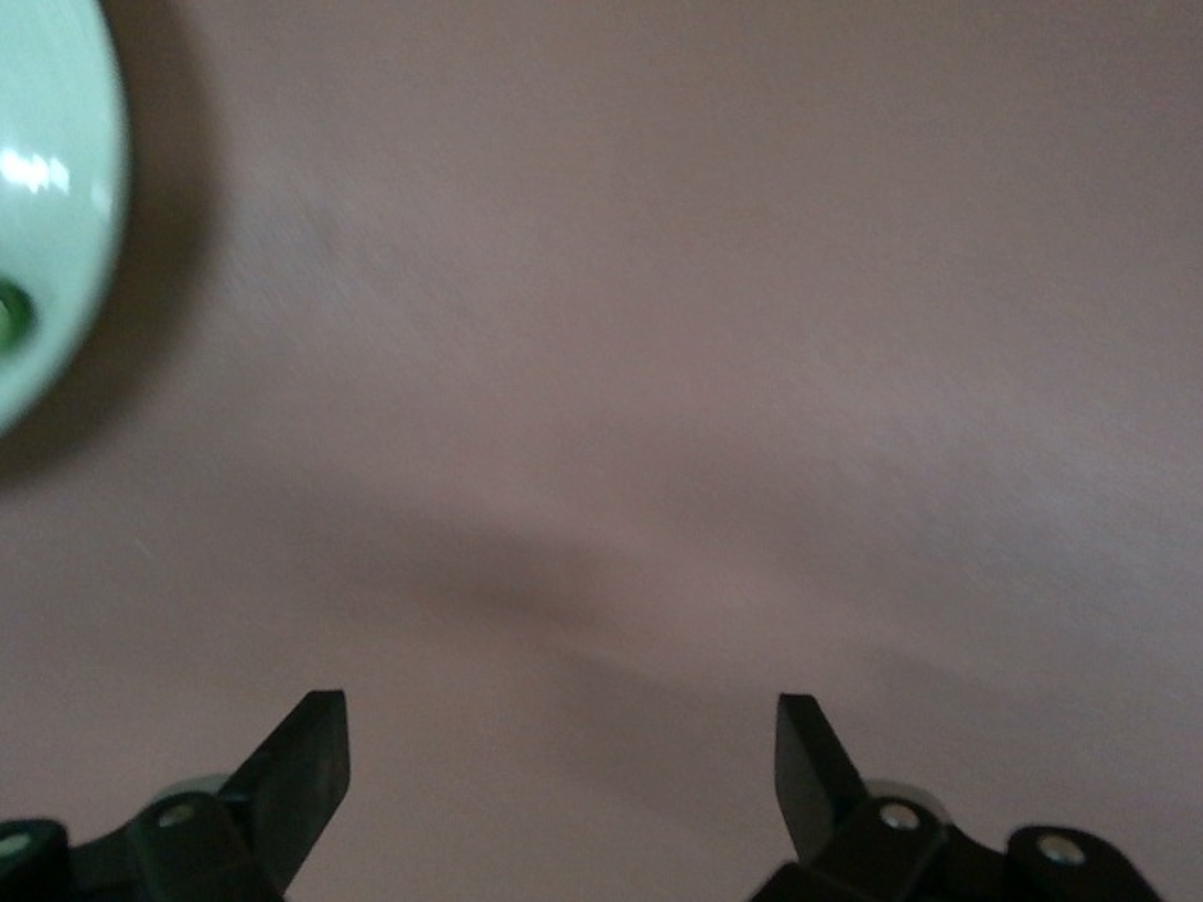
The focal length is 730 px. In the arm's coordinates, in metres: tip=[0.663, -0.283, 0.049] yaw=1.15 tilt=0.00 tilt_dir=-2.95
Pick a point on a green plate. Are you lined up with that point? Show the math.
Green plate: at (64, 132)
Spot straight below the gripper: (573, 651)
Offset right in the image ≈ -0.133 m
Offset up in the image ≈ 0.150 m
Image right, in the arm's axes = (cos(yaw), sin(yaw)) = (cos(1.15), sin(1.15)) = (0.408, 0.913)
Image up, in the arm's axes = (-sin(yaw), cos(yaw)) = (-0.913, 0.408)
Move = offset right × image right + offset up × image up = -0.133 × (0.408, 0.913) + 0.150 × (-0.913, 0.408) = (-0.191, -0.060) m
New position = tip + move = (0.663, -0.283) + (-0.191, -0.060) = (0.472, -0.343) m
Length of the move = √((-0.191)² + (-0.060)²) = 0.200 m
Lined up (within 0.02 m)? 0.200 ≥ 0.02, so no
